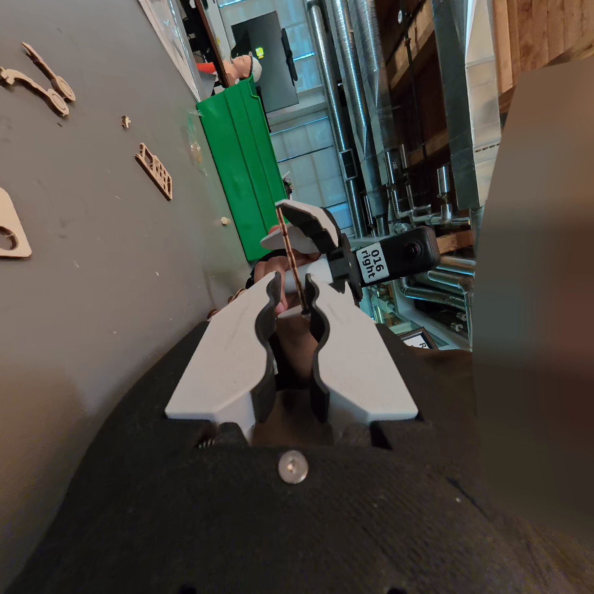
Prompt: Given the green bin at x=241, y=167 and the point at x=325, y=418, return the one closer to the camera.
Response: the point at x=325, y=418

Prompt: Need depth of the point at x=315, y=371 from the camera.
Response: 7.5 cm

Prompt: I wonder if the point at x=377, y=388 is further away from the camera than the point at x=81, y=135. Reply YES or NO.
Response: NO

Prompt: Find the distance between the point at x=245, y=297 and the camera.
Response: 10.8 cm

